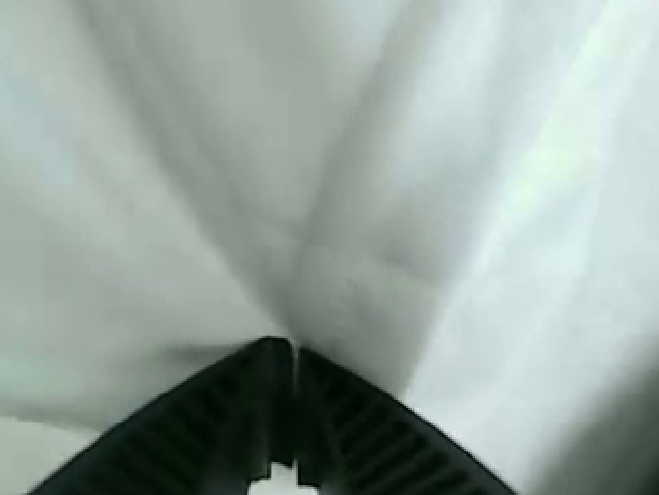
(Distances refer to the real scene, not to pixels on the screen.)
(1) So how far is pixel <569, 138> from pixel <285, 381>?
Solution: 2.2 in
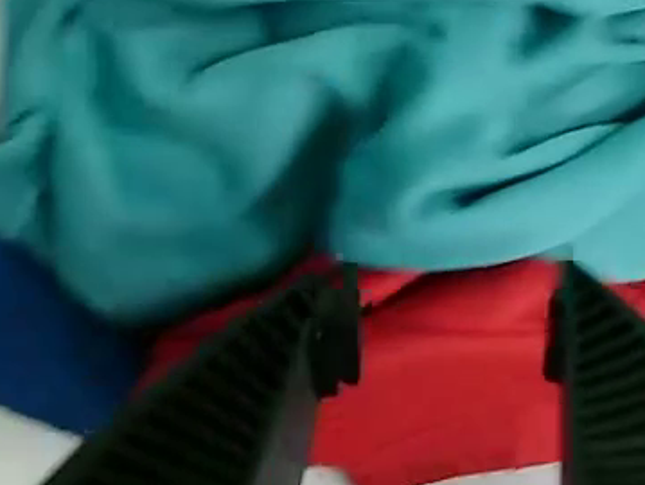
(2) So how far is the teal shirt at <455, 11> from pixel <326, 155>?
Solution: 1.7 in
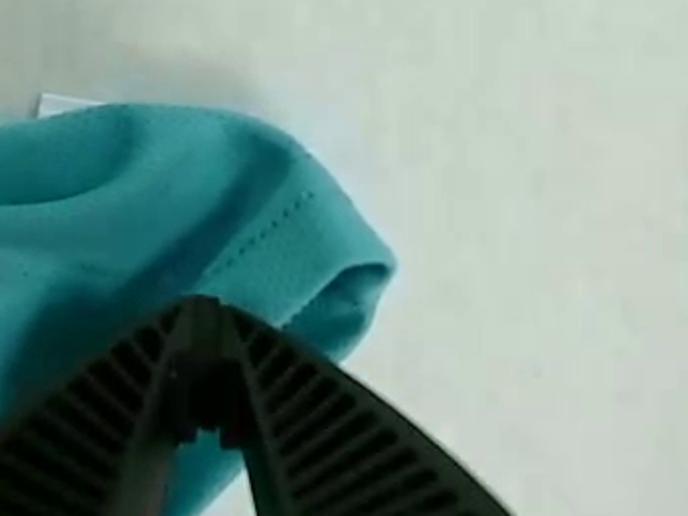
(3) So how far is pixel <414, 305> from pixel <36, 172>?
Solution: 2.7 in
